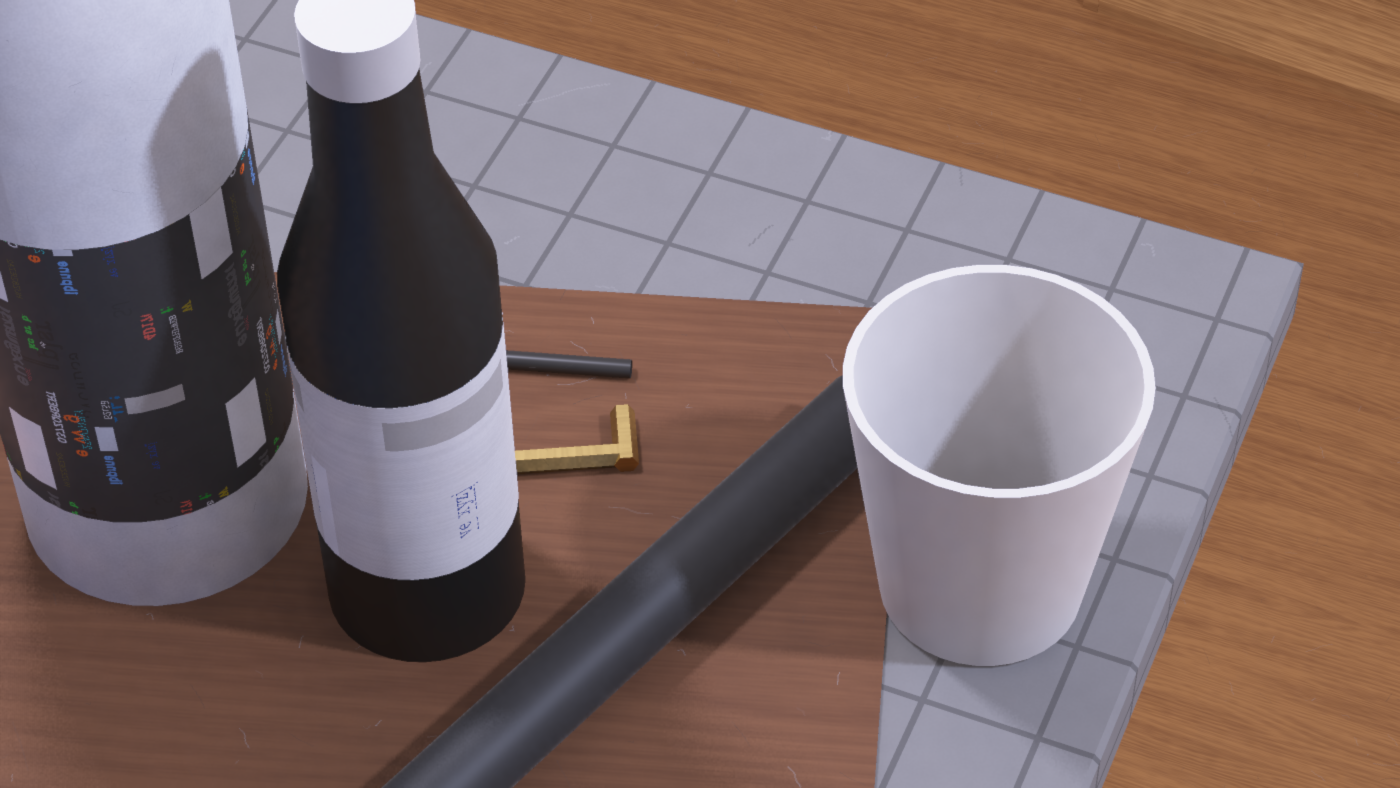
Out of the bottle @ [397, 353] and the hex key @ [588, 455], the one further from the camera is the hex key.
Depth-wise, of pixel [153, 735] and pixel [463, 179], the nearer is pixel [153, 735].
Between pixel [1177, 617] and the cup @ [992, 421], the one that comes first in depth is the cup @ [992, 421].
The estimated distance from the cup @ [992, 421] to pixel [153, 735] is twenty-seven centimetres.
